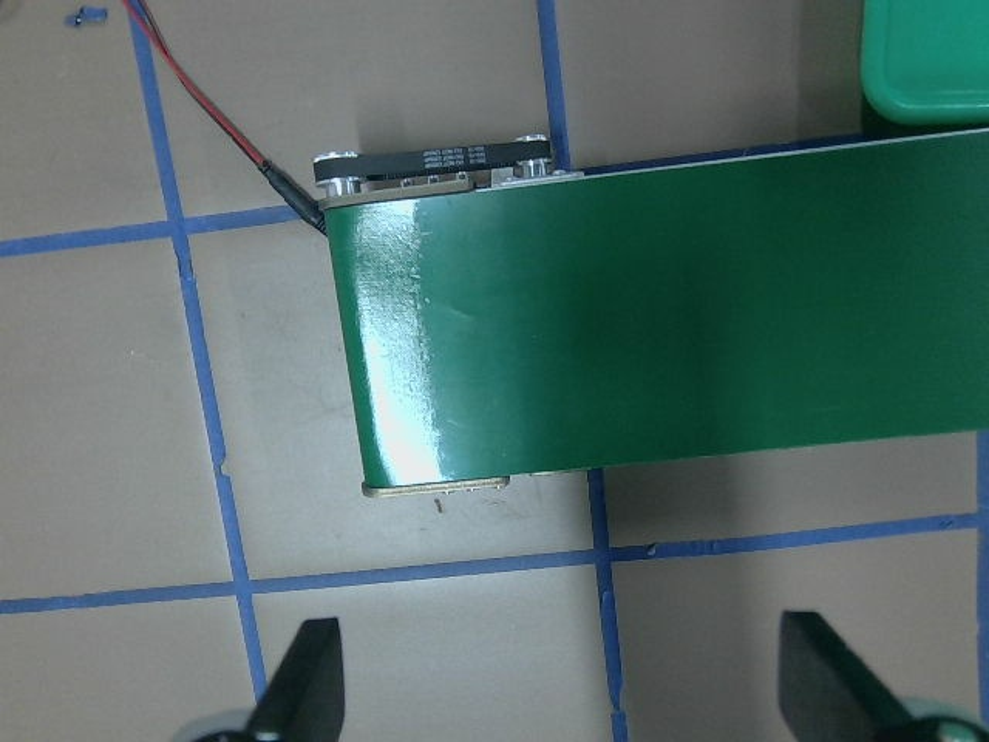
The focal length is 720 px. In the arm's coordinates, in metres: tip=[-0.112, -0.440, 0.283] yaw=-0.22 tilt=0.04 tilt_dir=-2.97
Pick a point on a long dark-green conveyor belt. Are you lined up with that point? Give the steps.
Long dark-green conveyor belt: pixel (781, 300)
Where the gripper would land: (542, 429)
Offset right in the image ≈ 0.122 m
Offset up in the image ≈ 0.066 m
Image right, in the arm's axes = (cos(yaw), sin(yaw)) = (cos(-0.22), sin(-0.22)) = (0.976, -0.218)
Image up, in the arm's axes = (-sin(yaw), cos(yaw)) = (0.218, 0.976)
Move = offset right × image right + offset up × image up = 0.122 × (0.976, -0.218) + 0.066 × (0.218, 0.976) = (0.133, 0.038) m
New position = tip + move = (-0.112, -0.440) + (0.133, 0.038) = (0.021, -0.402) m
Length of the move = √(0.133² + 0.038²) = 0.138 m
Lined up (within 0.02 m)? 0.138 ≥ 0.02, so no
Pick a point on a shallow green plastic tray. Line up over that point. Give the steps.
Shallow green plastic tray: pixel (924, 47)
Where the gripper would land: (542, 429)
Offset right in the image ≈ 0.219 m
Offset up in the image ≈ 0.205 m
Image right, in the arm's axes = (cos(yaw), sin(yaw)) = (cos(-0.22), sin(-0.22)) = (0.976, -0.218)
Image up, in the arm's axes = (-sin(yaw), cos(yaw)) = (0.218, 0.976)
Move = offset right × image right + offset up × image up = 0.219 × (0.976, -0.218) + 0.205 × (0.218, 0.976) = (0.258, 0.152) m
New position = tip + move = (-0.112, -0.440) + (0.258, 0.152) = (0.146, -0.288) m
Length of the move = √(0.258² + 0.152²) = 0.299 m
Lined up to begin with (within 0.02 m)? 0.299 ≥ 0.02, so no
